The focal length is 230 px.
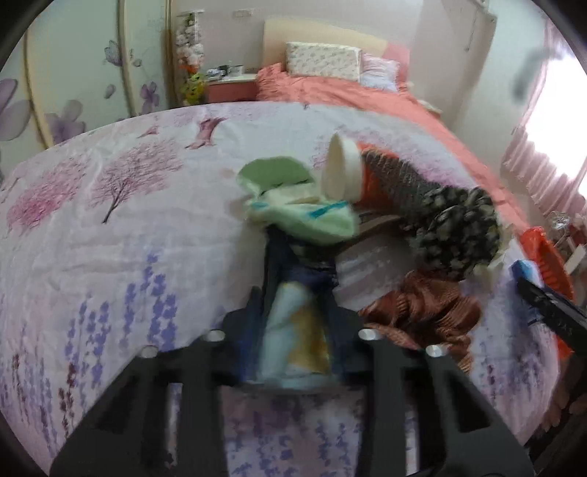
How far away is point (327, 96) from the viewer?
48.82 inches

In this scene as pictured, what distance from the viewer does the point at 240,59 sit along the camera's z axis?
1561 millimetres

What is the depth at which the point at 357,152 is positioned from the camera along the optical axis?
177 millimetres

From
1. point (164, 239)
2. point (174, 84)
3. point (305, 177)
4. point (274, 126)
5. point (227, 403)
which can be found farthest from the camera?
point (174, 84)

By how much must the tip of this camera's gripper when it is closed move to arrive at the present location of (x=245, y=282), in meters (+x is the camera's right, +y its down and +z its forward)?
(-0.030, -0.007, 0.013)

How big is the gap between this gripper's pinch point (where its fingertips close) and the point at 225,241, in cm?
6.8

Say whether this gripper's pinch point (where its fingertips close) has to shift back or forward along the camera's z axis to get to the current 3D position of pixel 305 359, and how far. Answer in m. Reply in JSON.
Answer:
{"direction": "back", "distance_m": 0.046}

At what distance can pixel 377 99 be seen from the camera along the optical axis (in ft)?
4.541

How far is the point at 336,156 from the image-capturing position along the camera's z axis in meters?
0.191

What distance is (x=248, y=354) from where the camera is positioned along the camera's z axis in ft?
0.233

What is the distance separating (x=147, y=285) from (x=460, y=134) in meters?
3.477

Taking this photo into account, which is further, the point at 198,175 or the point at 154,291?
the point at 198,175

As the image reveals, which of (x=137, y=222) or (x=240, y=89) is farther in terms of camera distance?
(x=240, y=89)

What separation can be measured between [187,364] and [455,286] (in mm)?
156

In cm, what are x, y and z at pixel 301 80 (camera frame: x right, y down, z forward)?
(6.6, -122.0, 141.5)

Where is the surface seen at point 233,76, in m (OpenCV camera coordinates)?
(-0.517, -1.424, 1.534)

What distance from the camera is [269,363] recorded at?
8.1cm

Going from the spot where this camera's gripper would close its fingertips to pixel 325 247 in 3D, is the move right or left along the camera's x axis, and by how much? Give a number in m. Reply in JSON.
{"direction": "right", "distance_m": 0.019}

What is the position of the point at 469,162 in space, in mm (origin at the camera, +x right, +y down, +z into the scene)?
(1057, -464, 985)

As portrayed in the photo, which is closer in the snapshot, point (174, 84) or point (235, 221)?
point (235, 221)

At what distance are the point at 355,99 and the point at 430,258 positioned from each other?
154.2 centimetres

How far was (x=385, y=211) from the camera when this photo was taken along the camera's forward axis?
16.8 centimetres

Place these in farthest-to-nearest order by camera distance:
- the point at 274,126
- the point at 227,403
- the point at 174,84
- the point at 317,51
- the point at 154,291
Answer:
the point at 174,84 → the point at 317,51 → the point at 274,126 → the point at 154,291 → the point at 227,403

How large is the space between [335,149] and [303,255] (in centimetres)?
11.8

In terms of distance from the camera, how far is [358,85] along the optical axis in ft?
5.133

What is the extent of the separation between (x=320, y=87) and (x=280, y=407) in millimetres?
1758

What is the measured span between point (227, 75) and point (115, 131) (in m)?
1.780
